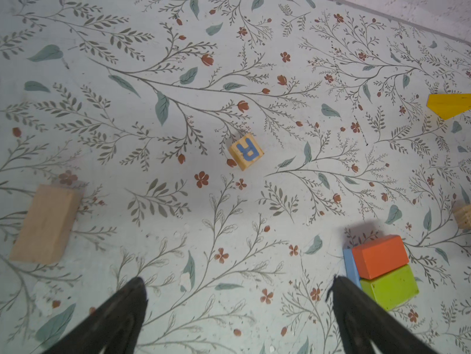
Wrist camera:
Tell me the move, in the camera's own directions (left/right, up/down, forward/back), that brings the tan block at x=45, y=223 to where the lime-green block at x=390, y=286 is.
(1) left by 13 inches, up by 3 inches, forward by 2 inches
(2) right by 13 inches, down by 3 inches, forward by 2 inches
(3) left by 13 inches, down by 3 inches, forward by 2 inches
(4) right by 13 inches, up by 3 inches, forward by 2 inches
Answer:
2
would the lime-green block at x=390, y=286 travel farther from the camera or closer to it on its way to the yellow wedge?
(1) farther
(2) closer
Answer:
1
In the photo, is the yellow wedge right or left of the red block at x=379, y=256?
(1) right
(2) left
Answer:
1
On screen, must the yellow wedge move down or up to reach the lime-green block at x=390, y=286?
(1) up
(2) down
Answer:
2
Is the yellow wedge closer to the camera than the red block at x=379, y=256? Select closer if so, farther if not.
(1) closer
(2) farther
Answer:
2
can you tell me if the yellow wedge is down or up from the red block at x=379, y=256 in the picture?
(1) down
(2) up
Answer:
2
